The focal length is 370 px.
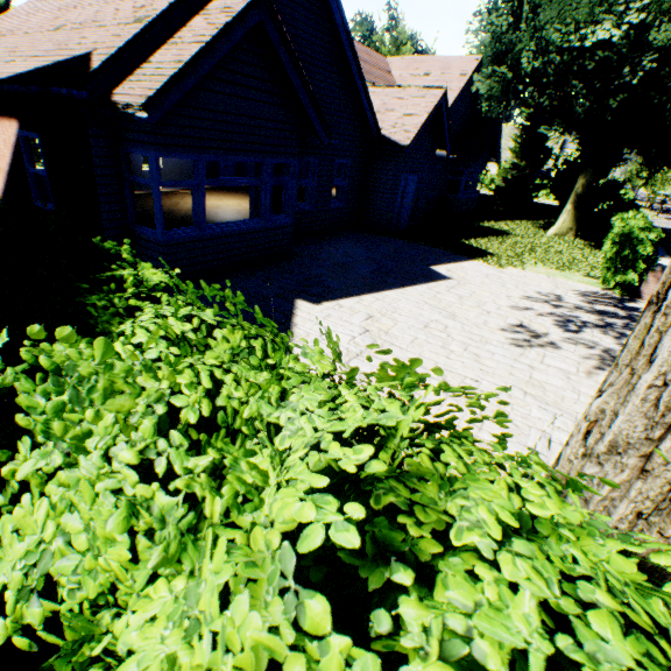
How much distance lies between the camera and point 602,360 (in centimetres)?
715

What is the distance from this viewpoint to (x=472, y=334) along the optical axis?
24.5ft

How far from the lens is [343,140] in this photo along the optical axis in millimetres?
12968

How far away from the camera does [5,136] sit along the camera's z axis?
8487 mm

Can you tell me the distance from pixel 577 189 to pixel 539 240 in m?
3.73

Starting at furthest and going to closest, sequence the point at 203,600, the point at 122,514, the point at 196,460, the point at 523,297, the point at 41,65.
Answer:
the point at 523,297
the point at 41,65
the point at 196,460
the point at 122,514
the point at 203,600

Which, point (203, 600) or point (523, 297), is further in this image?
point (523, 297)

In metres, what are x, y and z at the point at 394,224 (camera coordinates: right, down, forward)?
(2.73, -5.24, 17.63)

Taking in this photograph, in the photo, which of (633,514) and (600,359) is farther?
(600,359)

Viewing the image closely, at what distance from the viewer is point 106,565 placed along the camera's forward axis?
36.8 inches

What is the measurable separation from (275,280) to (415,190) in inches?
418

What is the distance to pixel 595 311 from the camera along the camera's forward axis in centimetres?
967

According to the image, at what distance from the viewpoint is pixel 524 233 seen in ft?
62.3

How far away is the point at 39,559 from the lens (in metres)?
0.93

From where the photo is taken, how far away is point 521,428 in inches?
197

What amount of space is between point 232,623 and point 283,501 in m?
0.26

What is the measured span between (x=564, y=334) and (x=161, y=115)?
342 inches

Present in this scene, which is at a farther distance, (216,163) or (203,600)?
(216,163)

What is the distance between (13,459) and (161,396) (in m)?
0.80

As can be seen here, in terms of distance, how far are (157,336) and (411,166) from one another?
52.9 ft

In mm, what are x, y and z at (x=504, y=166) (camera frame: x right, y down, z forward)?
(11838, -11910, 26633)

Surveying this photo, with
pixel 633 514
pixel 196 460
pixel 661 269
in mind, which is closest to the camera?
pixel 196 460

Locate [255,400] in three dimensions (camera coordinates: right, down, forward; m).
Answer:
(-0.34, 0.27, 1.55)
